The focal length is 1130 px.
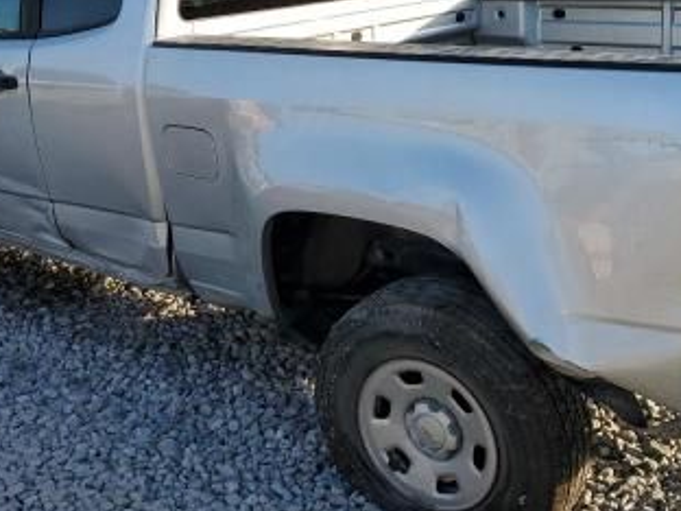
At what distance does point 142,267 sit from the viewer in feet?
13.4

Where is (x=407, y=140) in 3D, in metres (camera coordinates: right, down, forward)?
(0.18, -0.31, 3.02)

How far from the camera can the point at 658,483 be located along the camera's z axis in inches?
137

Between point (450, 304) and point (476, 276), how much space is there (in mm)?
155

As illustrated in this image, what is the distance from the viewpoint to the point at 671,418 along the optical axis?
290cm

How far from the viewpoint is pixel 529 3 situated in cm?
477

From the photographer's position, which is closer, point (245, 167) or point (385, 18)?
point (245, 167)

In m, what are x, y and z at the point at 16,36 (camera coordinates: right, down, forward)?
(-1.21, -0.82, 4.35)

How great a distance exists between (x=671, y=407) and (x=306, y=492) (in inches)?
51.8

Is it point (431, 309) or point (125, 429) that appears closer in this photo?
point (431, 309)

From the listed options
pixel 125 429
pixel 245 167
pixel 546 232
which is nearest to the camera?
pixel 546 232

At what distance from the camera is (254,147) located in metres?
3.43

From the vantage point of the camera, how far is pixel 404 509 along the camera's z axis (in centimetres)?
337

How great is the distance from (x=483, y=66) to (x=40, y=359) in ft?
8.83

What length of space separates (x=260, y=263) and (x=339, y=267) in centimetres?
25

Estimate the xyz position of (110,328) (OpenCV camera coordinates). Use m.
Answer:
(-1.00, 0.32, 5.06)

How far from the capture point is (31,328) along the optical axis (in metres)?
5.13

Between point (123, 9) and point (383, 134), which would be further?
point (123, 9)

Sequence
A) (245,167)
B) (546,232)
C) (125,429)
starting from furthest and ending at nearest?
1. (125,429)
2. (245,167)
3. (546,232)

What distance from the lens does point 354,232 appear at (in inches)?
140

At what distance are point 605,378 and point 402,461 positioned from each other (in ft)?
2.71

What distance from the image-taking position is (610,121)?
257 cm

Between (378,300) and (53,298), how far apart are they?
8.89 feet
